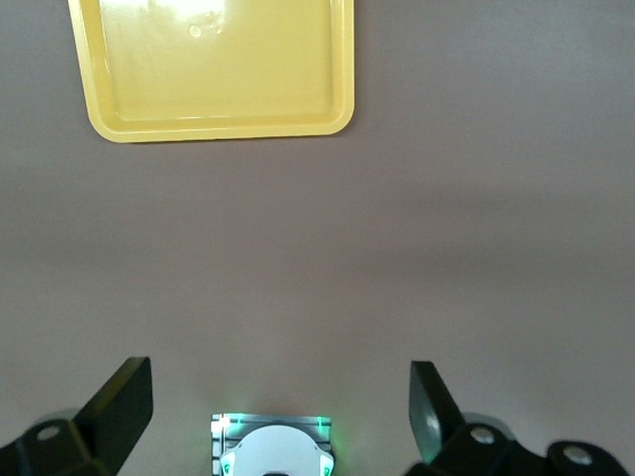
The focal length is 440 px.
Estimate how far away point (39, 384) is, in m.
0.696
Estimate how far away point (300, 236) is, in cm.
63.3
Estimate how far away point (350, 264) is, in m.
0.648
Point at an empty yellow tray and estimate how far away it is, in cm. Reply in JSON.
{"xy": [215, 36], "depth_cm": 55.1}
